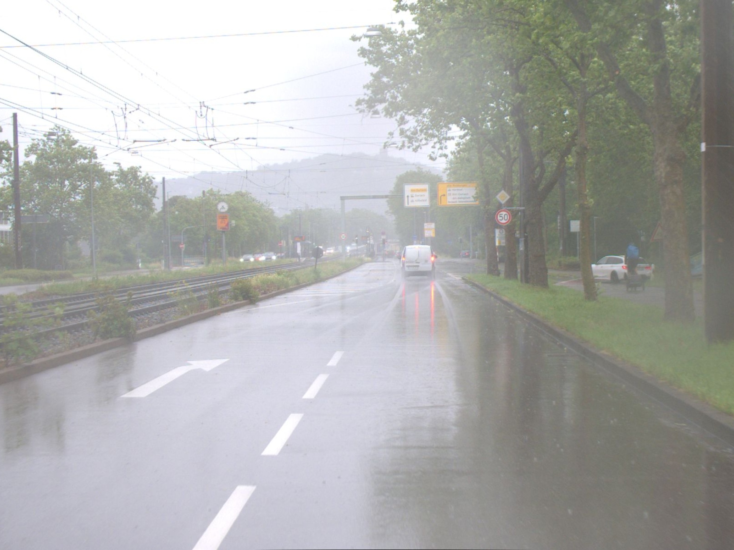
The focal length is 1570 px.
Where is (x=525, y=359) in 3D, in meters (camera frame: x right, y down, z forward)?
(6.05, 3.21, 60.10)

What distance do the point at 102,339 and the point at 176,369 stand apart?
465 centimetres

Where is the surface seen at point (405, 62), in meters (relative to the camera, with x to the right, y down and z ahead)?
(1.56, -8.49, 62.94)

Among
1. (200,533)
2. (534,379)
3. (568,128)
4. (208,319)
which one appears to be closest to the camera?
(200,533)

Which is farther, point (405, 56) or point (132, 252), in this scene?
point (405, 56)

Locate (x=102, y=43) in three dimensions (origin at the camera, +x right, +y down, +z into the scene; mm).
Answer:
(-3161, -2742, 18775)

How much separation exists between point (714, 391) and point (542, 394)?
3635 centimetres

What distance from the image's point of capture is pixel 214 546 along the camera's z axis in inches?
314

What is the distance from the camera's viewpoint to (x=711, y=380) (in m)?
15.1

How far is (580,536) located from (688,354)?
11.1 meters

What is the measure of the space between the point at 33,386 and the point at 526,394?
140 ft

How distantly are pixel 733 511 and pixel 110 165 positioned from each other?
451 inches

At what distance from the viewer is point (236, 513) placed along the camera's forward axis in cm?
909

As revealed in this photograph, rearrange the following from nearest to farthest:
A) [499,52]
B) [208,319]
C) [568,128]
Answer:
[208,319] → [499,52] → [568,128]

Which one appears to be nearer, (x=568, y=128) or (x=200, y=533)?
(x=200, y=533)

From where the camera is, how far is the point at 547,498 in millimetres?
9353

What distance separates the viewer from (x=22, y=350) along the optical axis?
61.1 ft

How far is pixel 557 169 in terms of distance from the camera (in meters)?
51.0

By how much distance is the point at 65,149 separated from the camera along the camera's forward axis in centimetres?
1891

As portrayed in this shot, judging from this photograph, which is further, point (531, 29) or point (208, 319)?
point (531, 29)

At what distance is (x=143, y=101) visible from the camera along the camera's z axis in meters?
19.0

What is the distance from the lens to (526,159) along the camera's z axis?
204 ft

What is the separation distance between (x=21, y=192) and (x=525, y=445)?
42709 mm
